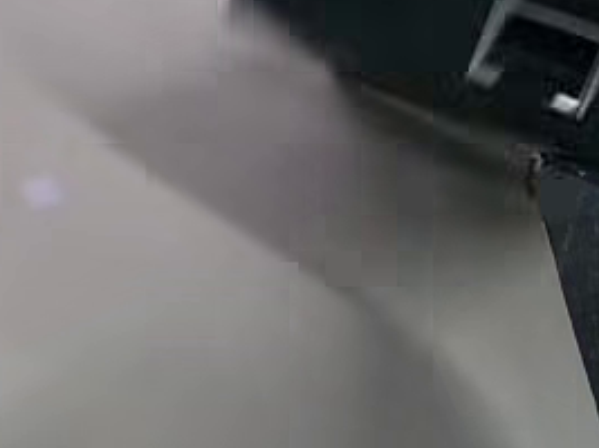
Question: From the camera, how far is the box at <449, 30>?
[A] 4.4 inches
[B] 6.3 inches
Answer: [A] 4.4 inches

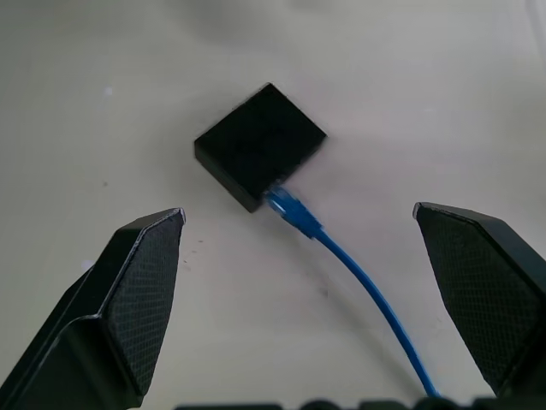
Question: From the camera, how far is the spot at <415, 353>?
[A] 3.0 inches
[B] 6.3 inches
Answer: [B] 6.3 inches

